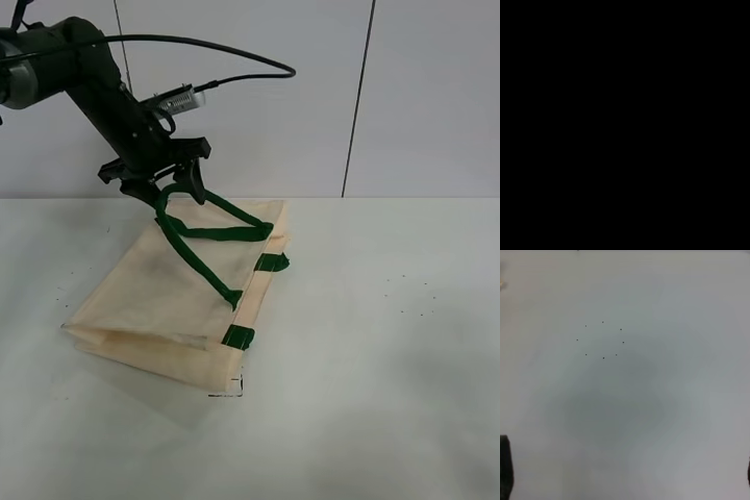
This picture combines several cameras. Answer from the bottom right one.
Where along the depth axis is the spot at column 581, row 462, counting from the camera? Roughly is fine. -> 0.37 m
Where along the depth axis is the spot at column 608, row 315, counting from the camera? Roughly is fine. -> 0.54 m
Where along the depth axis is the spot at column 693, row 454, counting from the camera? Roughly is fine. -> 0.38 m
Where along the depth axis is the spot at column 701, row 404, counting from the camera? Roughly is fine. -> 0.43 m
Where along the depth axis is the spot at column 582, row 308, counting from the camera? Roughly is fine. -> 0.55 m
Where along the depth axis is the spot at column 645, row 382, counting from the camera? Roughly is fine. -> 0.45 m
